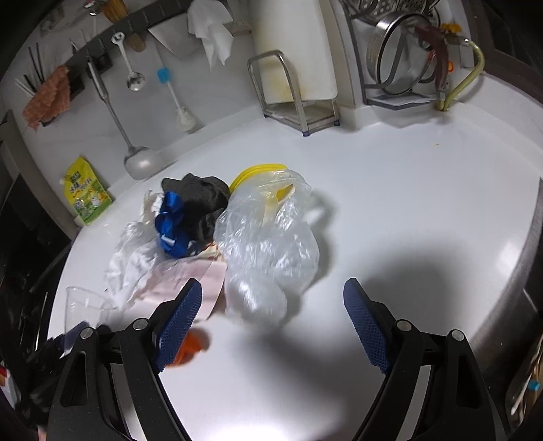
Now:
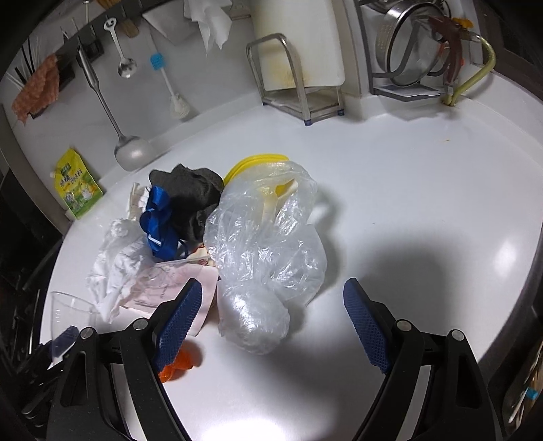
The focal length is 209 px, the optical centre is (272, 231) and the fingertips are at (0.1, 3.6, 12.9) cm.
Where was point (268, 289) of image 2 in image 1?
[268, 275]
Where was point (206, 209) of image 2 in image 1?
[214, 212]
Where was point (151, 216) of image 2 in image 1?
[165, 218]
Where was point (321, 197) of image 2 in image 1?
[318, 201]
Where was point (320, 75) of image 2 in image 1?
[315, 89]
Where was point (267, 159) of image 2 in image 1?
[269, 168]
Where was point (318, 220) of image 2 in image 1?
[315, 221]
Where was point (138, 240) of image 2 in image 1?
[152, 240]
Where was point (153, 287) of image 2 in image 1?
[167, 280]
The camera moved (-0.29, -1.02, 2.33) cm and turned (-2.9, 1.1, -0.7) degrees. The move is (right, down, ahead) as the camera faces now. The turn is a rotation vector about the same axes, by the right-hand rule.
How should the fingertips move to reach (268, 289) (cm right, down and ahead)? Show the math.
Match in image 1: (268, 275)
Lens distortion: small
Corrected for the turn = (268, 275) rotated by (2.9, -1.1, 0.7) degrees = (264, 264)
Parallax in y = 264 − 289 = -25 px
Pixels from centre = 264 − 231 = 33 px
Depth = (focal length × move down − pixels from centre × move ahead) / parallax = (209 × (-1.02) − 33 × 2.33) / (-25) = (-213.18 − 76.89) / (-25) = -290.07 / (-25) = 11.6 cm
Right of the camera = (x − centre x) × depth / focal length = (268 − 272) × 11.6 / 209 = -0.2 cm
Down from the camera = (y − centre y) × depth / focal length = (289 − 231) × 11.6 / 209 = 3.2 cm
From the fingertips = (right, down, depth) − fingertips = (-0.2, 3.2, 11.6) − (0.1, 3.6, 12.9) = (-0.3, -0.4, -1.3) cm
If I closed now, would that point be between the fingertips? yes
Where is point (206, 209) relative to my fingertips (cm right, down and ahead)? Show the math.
Match in image 1: (214, 212)
Lens distortion: small
Corrected for the turn = (214, 212) rotated by (2.9, -1.1, 0.7) degrees = (210, 200)
Parallax in y = 200 − 209 = -9 px, too small to triangulate
Estimated depth ≈ 18.2 cm
Right of the camera ≈ -5.9 cm
Down from the camera ≈ -2.0 cm
From the fingertips = (right, down, depth) − fingertips = (-5.9, -2.0, 18.2) − (0.1, 3.6, 12.9) = (-6.0, -5.6, 5.3) cm
If I closed now, would that point be between the fingertips? no
